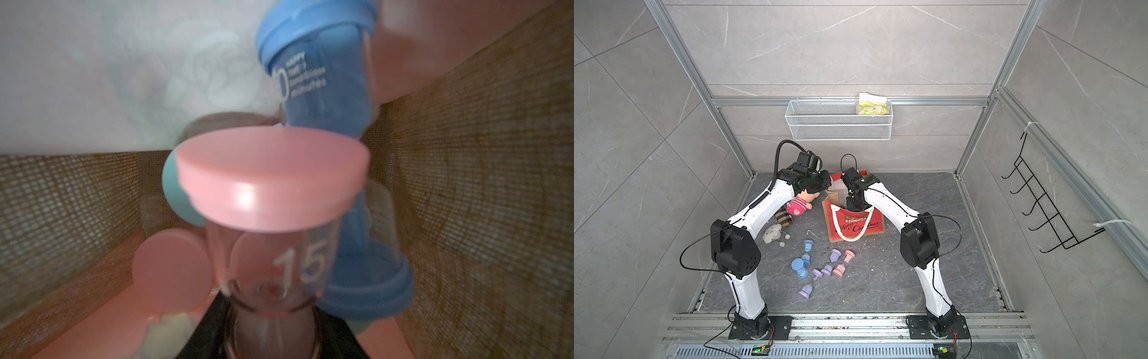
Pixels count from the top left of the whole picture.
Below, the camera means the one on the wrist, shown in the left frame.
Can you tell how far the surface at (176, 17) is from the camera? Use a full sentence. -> In this image, the depth of the surface at (176, 17) is roughly 52 millimetres.
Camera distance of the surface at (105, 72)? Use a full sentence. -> The z-distance from the camera to the surface at (105, 72) is 59 millimetres.
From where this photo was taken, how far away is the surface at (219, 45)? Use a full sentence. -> In camera coordinates, the surface at (219, 45) has a depth of 62 millimetres.
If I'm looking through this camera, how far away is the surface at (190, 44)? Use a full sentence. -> The camera sees the surface at (190, 44) at a depth of 59 millimetres.
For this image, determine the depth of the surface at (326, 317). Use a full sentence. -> The picture puts the surface at (326, 317) at a depth of 72 millimetres.
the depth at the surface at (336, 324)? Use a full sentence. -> The depth of the surface at (336, 324) is 68 millimetres.
